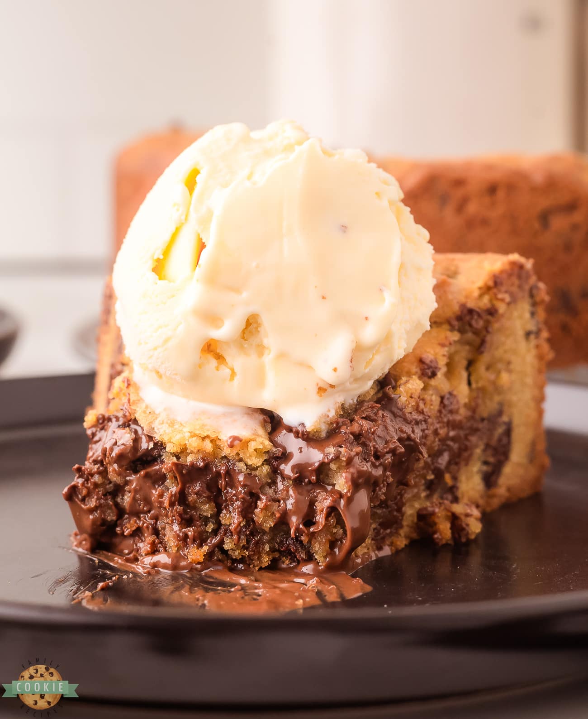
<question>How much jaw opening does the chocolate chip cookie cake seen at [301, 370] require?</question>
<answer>8.2 cm</answer>
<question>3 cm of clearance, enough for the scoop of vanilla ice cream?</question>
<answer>No</answer>
